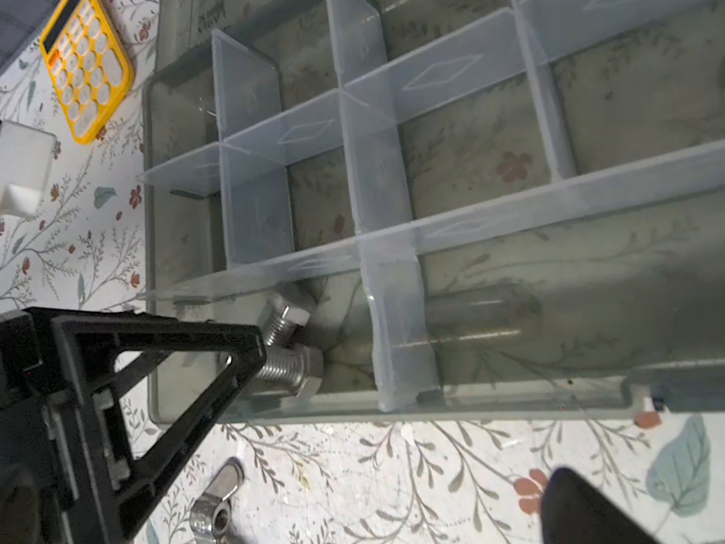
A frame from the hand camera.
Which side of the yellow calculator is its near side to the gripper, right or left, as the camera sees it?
right
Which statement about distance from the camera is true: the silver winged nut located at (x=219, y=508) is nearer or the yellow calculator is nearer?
the silver winged nut is nearer
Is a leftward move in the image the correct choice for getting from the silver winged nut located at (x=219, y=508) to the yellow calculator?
yes
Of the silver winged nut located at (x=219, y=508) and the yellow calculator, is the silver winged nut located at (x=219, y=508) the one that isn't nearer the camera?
no
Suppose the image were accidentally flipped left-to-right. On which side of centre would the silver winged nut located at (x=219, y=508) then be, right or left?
right
